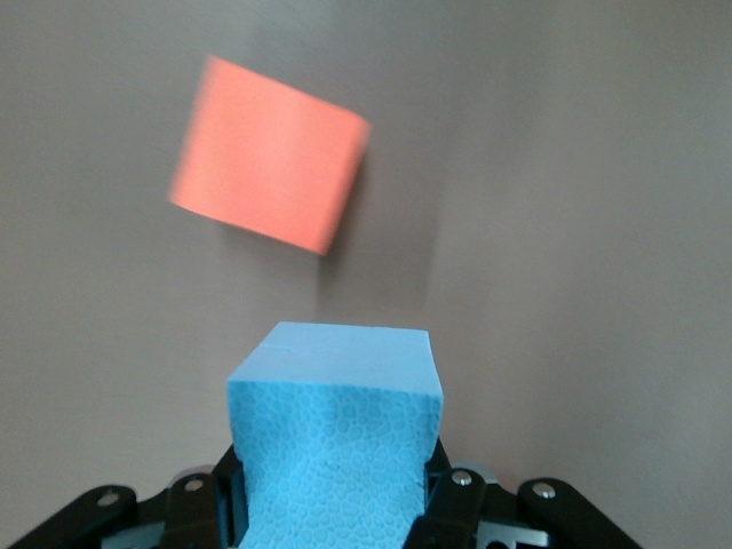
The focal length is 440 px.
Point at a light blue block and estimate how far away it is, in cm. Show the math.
Position in the image: (336, 405)
Edges: (233, 435), (437, 435)
Apparent span = 437 − 233 = 204 px
Physical span ≈ 5.7 cm
Depth = focal length × physical span / apparent span = 440 × 5.7 / 204 = 12.3 cm
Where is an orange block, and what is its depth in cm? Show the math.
Position in the image: (272, 153)
Edges: (245, 228), (292, 88)
Apparent span = √((292 − 245)² + (228 − 88)²) = 148 px
Physical span ≈ 5.9 cm
Depth = focal length × physical span / apparent span = 440 × 5.9 / 148 = 17.5 cm
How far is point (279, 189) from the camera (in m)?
0.181
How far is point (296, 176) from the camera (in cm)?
18.1
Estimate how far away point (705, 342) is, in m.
0.280
